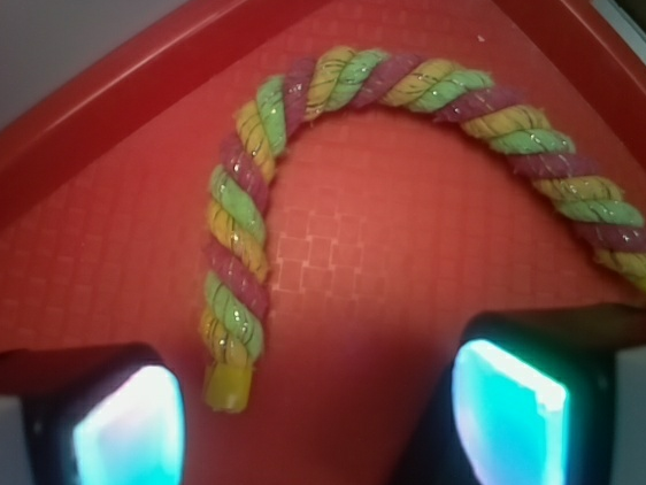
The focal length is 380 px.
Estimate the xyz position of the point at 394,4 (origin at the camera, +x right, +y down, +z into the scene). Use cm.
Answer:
(2.6, -8.6, 13.1)

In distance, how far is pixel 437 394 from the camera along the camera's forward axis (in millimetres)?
115

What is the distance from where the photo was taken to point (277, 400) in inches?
4.41

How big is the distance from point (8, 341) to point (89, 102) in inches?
3.06

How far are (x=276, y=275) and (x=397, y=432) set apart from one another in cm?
6.0

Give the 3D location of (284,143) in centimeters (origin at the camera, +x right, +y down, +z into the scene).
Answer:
(-1.2, -3.0, 11.5)

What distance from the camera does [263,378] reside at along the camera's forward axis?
113mm

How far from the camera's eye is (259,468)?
10.9 centimetres

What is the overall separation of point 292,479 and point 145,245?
8.3 cm

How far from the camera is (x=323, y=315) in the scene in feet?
0.381

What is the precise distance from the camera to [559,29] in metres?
0.125

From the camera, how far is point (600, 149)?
12.8cm

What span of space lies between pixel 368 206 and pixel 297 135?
3.3 centimetres

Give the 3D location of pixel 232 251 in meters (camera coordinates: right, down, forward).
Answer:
(-0.026, 0.002, 0.108)

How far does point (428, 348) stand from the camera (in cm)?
11.6

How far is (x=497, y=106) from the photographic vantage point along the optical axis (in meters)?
0.114

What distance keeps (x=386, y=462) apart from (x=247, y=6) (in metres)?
0.147

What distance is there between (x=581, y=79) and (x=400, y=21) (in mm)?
68
